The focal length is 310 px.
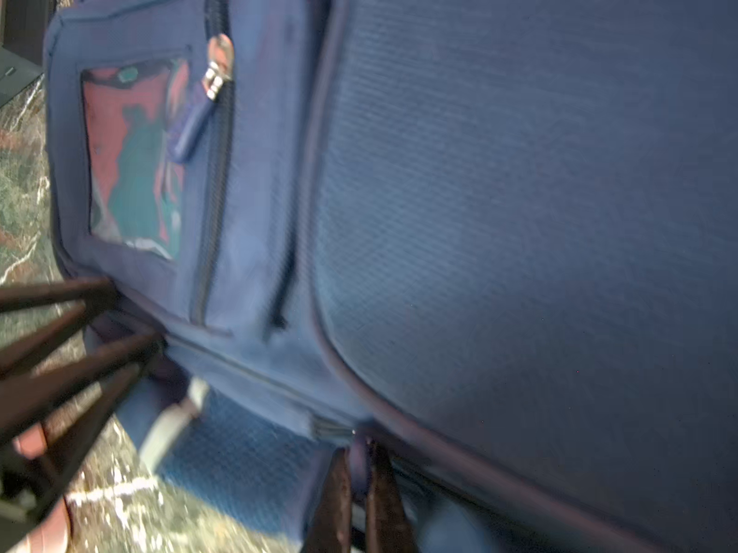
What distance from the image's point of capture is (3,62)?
30.3cm

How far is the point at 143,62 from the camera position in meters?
0.128

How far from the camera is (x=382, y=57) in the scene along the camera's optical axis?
7.4 cm

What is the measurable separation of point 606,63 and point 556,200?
25 mm

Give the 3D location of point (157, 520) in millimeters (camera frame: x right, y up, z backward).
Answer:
(-139, -148, -192)

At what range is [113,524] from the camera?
21.3 centimetres

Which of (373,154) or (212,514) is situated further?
(212,514)

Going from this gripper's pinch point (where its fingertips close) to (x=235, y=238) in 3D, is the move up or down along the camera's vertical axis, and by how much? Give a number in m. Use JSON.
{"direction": "up", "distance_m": 0.065}

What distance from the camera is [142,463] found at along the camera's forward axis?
20.3 centimetres

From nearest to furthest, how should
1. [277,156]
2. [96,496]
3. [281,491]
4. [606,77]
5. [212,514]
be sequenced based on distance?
[606,77]
[277,156]
[281,491]
[212,514]
[96,496]

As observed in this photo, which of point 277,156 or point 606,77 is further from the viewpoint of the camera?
point 277,156

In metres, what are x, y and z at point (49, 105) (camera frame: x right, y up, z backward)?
(-0.175, 0.087, -0.162)

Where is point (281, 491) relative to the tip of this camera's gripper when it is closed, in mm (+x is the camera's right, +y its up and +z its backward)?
(-30, -25, -23)

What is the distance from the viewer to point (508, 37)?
6.7 centimetres

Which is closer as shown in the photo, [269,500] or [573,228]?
[573,228]

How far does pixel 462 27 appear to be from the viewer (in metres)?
0.069

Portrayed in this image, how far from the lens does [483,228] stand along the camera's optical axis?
2.82 inches

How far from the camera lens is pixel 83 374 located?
12.0 cm

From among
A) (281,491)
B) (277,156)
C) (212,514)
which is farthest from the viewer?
(212,514)

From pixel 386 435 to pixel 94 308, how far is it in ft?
0.522

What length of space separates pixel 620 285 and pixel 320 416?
0.301 ft

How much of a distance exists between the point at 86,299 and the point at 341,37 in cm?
16.7

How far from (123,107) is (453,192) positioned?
0.158 metres

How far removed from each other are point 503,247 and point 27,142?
19.99 inches

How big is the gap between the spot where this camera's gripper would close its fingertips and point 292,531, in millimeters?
46

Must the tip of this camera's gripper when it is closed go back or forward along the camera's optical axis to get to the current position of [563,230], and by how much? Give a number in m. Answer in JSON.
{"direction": "back", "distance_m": 0.027}

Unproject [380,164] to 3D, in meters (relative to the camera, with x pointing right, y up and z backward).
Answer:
(0.003, 0.025, -0.076)
